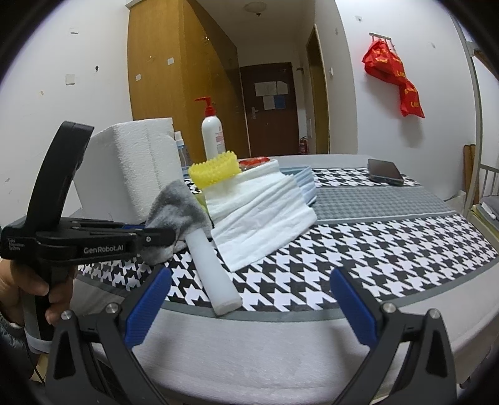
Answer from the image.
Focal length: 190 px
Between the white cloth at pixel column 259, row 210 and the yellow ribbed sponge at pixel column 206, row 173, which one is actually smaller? The yellow ribbed sponge
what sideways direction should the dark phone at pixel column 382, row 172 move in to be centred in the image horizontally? Left
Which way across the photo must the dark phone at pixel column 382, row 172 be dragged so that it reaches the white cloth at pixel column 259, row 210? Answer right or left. Left
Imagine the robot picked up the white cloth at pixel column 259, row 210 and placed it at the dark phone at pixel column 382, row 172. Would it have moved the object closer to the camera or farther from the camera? Farther
